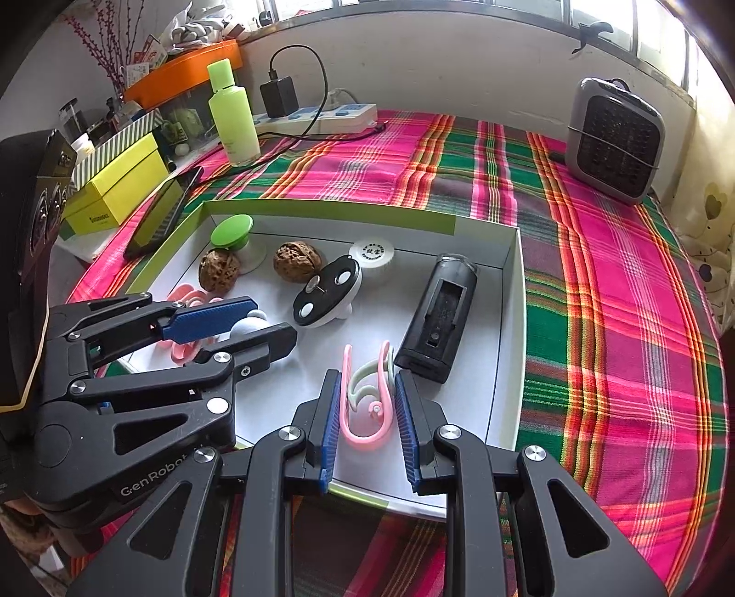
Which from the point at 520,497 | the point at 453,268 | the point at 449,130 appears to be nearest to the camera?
the point at 520,497

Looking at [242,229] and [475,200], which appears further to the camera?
[475,200]

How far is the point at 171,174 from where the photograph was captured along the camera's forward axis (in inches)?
15.10

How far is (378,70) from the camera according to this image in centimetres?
38.5

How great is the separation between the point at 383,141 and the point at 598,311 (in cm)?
29.3

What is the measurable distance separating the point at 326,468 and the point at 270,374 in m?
0.083

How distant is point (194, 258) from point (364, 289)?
152 millimetres

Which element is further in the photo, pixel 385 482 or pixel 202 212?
pixel 202 212

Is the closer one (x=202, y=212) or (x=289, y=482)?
(x=289, y=482)

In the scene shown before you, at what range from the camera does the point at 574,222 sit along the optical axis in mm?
189

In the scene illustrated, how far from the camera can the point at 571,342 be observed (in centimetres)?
13.2

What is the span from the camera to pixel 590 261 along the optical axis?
16.3 centimetres

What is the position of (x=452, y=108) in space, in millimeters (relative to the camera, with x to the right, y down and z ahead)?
(158, -363, 401)

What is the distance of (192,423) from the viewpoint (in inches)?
2.65

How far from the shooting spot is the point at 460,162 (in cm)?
25.4

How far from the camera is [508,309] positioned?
135mm

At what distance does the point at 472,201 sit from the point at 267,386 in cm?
20.2

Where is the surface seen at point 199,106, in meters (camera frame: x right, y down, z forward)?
(-0.332, -0.404, 0.383)

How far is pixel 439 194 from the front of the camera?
0.218 meters

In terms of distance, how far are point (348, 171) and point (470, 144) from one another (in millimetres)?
161

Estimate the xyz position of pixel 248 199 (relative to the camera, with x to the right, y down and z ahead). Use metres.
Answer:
(-0.086, -0.080, 0.186)

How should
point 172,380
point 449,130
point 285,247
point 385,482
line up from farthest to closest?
point 449,130 > point 285,247 > point 385,482 > point 172,380

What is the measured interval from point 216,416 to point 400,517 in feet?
0.284
